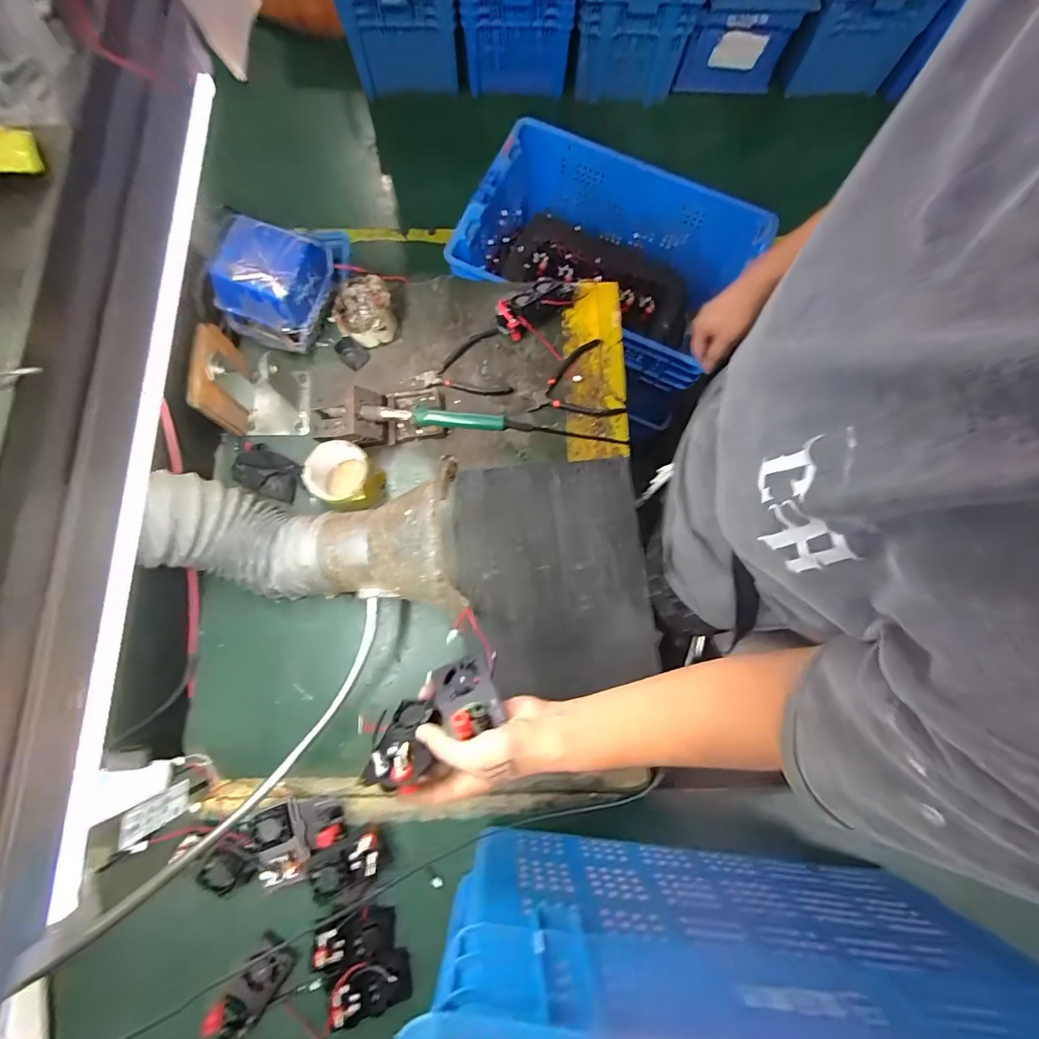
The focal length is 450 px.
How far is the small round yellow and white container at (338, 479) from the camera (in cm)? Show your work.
Edge pixels: (301, 477), (385, 477)
Real span parallel to the image plane: about 11.7 cm
Span in the image = 385 - 301 = 84 px
Depth = focal length * real span / span in the image = 450 * 11.7 / 84 = 62.7 cm
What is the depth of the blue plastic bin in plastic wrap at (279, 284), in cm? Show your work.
Edge pixels: (208, 263), (330, 302)
Real span parallel to the image plane: about 17.6 cm
Span in the image = sqrt((330 - 208)^2 + (302 - 263)^2) = 128 px
Depth = focal length * real span / span in the image = 450 * 17.6 / 128 = 61.9 cm
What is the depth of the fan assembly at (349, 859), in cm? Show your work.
Edge pixels: (310, 885), (389, 846)
Real span parallel to the image plane: about 10.7 cm
Span in the image = sqrt((389 - 310)^2 + (885 - 846)^2) = 88 px
Depth = focal length * real span / span in the image = 450 * 10.7 / 88 = 54.7 cm
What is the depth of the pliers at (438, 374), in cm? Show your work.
Edge pixels: (421, 387), (513, 387)
Real span parallel to the image plane: about 14.3 cm
Span in the image = 513 - 421 = 92 px
Depth = focal length * real span / span in the image = 450 * 14.3 / 92 = 69.9 cm
